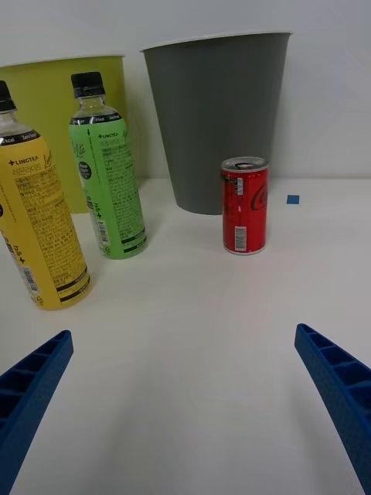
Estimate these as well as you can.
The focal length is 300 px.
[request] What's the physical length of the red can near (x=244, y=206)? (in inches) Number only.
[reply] 4.4
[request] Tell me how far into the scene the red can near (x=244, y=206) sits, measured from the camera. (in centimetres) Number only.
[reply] 32.8
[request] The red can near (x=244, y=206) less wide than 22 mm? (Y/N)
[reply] N.
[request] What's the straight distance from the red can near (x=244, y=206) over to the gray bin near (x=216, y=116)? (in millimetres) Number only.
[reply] 138
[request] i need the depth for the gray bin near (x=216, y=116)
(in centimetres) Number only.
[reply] 38.6
